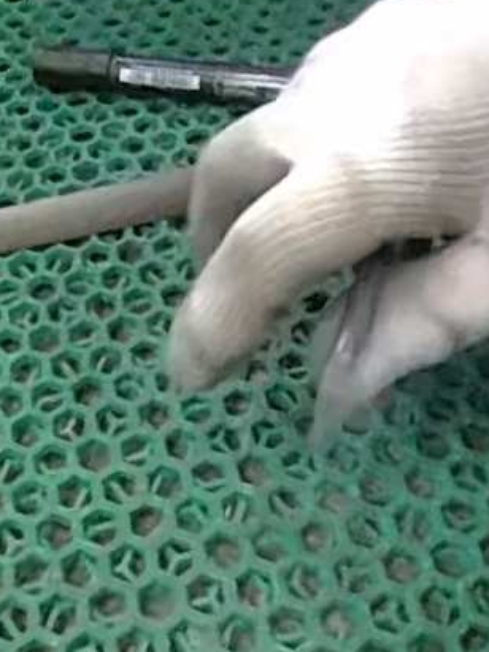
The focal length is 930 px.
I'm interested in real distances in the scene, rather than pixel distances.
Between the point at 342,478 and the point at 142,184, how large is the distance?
4.86 inches

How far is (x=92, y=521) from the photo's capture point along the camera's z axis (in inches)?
9.82

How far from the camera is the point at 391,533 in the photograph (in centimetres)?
24.8

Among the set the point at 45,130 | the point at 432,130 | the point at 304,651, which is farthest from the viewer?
the point at 45,130

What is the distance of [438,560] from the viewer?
244mm

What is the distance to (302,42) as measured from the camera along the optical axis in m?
0.375

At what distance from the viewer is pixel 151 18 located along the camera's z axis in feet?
1.265

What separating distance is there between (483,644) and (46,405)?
0.128m

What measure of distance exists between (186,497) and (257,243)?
8.2cm

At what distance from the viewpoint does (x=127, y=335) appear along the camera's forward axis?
0.285 m

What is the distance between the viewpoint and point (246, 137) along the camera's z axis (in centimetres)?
21.9

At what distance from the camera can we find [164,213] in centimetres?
31.4

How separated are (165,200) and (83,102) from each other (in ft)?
0.219

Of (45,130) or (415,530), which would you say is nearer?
(415,530)

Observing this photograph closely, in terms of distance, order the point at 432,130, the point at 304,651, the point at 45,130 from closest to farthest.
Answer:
1. the point at 432,130
2. the point at 304,651
3. the point at 45,130

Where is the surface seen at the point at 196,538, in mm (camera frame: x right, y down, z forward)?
(-13, 53, 246)

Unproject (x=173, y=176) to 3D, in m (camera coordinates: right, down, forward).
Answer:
(-0.025, -0.052, 0.322)

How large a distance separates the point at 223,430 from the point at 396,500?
0.160ft

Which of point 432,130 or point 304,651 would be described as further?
point 304,651

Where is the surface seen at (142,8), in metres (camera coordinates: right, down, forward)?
(-0.044, -0.139, 0.391)

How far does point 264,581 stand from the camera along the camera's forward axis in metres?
0.241

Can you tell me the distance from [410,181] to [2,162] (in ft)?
0.603
